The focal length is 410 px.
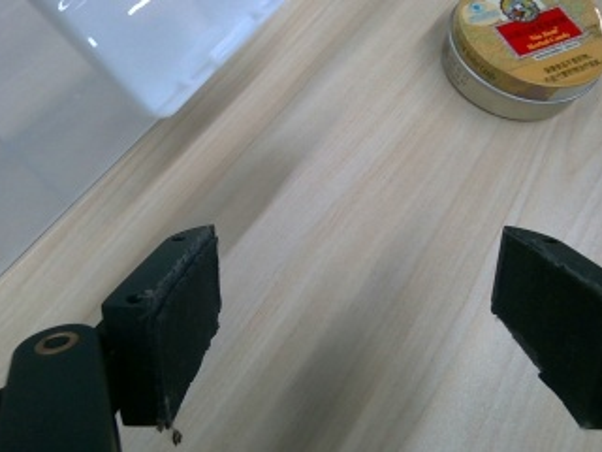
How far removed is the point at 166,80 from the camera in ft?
0.376

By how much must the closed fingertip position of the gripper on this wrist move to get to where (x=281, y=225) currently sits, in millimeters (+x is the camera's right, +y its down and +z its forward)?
(-23, -8, 49)

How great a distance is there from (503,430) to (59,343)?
0.136m

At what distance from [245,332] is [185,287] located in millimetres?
71

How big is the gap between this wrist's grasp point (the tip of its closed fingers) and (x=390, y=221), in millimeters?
55

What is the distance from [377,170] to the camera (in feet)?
0.563

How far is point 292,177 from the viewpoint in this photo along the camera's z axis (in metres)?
0.170

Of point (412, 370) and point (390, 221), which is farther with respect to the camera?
point (390, 221)

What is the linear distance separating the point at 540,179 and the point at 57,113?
21.0cm

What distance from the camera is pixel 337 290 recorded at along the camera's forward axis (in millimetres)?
152

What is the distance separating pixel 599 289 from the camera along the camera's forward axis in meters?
0.068

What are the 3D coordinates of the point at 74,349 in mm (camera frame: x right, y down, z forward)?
(-36, 19, 66)

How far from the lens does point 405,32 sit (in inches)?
7.97

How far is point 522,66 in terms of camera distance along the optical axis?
0.163m

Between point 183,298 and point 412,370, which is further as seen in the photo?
point 412,370

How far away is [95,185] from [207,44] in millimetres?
80

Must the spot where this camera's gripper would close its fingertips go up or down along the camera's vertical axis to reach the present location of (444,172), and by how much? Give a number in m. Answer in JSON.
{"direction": "up", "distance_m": 0.030}

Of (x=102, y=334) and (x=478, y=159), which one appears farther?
(x=478, y=159)

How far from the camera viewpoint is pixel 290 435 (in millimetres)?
134

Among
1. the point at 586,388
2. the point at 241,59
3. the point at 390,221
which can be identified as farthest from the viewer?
the point at 241,59

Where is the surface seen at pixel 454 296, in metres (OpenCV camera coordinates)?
(0.058, 0.027, 0.152)

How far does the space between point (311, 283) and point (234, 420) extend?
0.174 ft

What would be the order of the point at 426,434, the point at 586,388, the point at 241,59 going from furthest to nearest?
the point at 241,59 → the point at 426,434 → the point at 586,388

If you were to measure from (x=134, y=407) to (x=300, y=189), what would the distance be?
0.110 meters

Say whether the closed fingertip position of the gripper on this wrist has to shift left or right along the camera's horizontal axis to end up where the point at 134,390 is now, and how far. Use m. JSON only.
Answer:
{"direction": "left", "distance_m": 0.044}

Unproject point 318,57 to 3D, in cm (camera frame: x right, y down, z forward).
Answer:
(0.9, -8.1, 19.5)

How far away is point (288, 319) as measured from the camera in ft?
0.486
